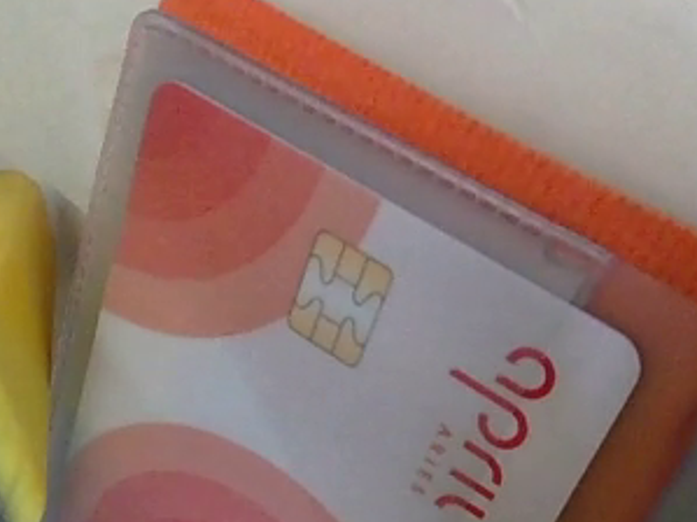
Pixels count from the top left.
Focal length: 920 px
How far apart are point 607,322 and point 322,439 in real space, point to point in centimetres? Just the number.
3.2

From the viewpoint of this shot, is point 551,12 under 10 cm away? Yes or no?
yes

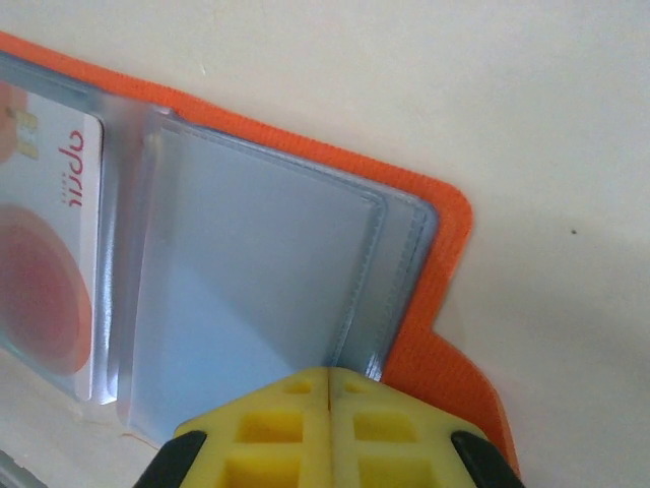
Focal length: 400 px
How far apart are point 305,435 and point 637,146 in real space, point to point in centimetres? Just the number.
6.9

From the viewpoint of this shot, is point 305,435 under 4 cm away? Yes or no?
no

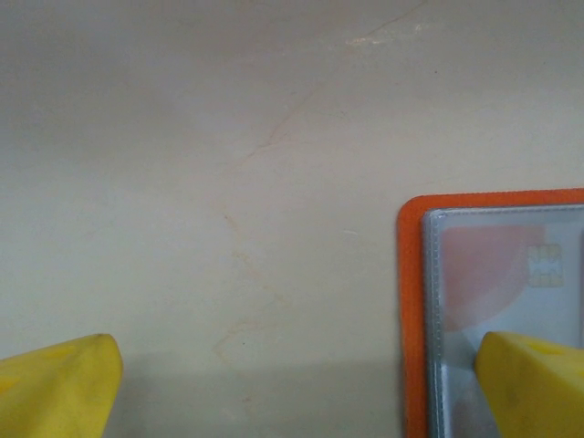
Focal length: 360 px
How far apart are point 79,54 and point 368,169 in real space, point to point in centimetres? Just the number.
9.8

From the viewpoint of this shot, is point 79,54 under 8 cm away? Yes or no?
no

